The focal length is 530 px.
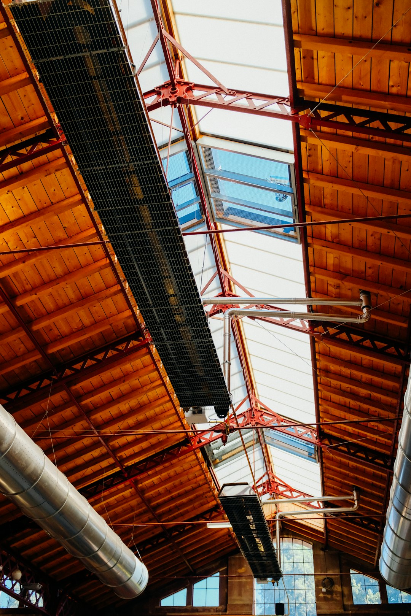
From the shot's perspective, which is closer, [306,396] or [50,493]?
[50,493]

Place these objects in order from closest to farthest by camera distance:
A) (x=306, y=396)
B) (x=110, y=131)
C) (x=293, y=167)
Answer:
(x=110, y=131) < (x=293, y=167) < (x=306, y=396)

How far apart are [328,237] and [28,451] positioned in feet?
27.1

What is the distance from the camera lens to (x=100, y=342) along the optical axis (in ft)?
51.9

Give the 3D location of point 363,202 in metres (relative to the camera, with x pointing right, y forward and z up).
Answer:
(3.40, 11.43, 2.27)

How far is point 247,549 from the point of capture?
22.2m

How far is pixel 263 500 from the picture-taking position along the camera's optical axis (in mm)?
24094

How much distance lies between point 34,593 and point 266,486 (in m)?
11.9

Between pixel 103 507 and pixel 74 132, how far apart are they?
1804cm

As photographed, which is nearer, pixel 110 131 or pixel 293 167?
pixel 110 131

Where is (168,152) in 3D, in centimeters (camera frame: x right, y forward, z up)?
(-75, 1079, 315)

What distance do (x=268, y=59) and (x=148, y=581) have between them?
27981 mm

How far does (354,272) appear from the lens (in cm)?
1320

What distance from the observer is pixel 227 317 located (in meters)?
14.8

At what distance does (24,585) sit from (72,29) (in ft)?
72.9

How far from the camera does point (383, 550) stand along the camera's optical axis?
1777 centimetres

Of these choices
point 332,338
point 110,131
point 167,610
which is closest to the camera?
point 110,131

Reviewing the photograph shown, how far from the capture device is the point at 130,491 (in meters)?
22.3

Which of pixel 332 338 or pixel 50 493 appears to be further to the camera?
pixel 332 338

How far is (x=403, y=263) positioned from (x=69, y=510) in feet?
32.0

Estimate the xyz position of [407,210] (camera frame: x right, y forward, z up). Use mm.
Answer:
(4202, 11047, 2020)

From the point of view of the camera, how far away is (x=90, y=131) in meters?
7.99

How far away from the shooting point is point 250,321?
707 inches
